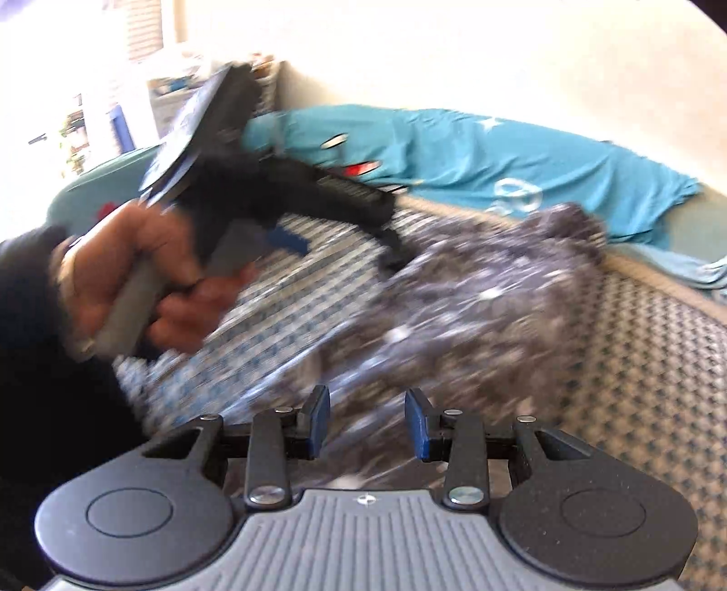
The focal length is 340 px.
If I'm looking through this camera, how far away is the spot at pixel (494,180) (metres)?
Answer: 0.478 metres
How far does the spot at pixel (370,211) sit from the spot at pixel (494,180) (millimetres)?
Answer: 384 millimetres
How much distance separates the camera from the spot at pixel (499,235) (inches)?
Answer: 13.9 inches
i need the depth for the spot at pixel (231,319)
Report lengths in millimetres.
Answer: 330 millimetres
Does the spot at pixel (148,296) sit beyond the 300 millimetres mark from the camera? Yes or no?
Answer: no
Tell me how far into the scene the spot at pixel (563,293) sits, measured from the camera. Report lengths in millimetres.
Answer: 236 millimetres
